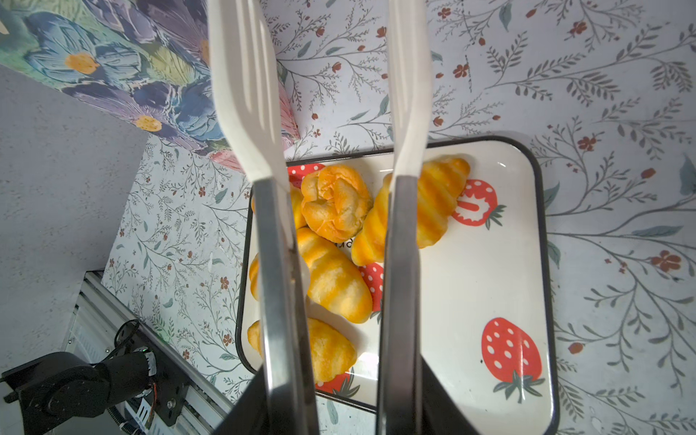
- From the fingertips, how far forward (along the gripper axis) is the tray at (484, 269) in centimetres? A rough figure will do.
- about 13 cm
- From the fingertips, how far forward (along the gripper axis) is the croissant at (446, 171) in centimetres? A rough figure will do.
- about 17 cm
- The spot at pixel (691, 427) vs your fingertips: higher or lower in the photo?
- lower
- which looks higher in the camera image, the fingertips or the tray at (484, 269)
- the tray at (484, 269)
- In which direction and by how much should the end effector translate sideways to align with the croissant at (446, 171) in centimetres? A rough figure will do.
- 10 cm right
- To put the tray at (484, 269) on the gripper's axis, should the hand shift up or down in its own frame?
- down
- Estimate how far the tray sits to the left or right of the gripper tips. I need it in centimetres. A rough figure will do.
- 14 cm right
